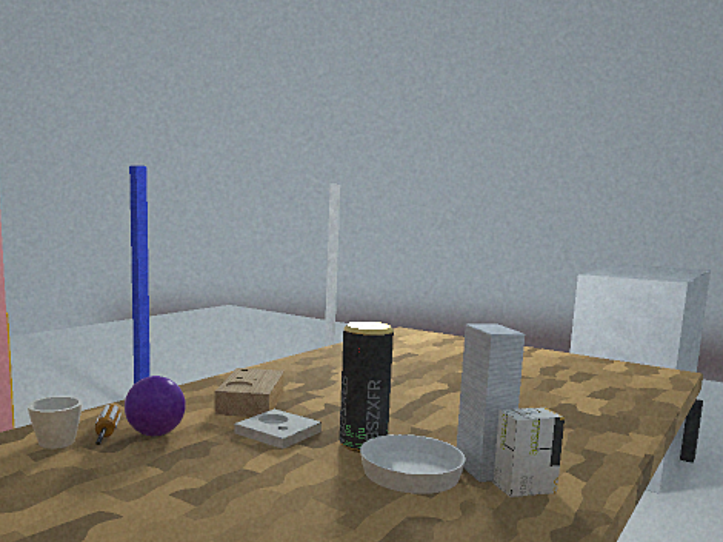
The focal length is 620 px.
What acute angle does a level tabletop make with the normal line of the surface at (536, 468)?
0°.

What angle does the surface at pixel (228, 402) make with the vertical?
0°.

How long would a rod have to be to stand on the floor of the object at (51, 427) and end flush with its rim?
38 mm.

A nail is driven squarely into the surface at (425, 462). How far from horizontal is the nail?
89°.

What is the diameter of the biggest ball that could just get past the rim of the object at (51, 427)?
47 mm.

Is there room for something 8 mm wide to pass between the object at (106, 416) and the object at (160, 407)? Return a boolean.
True

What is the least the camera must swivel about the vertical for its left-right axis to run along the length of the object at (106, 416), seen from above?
75°.

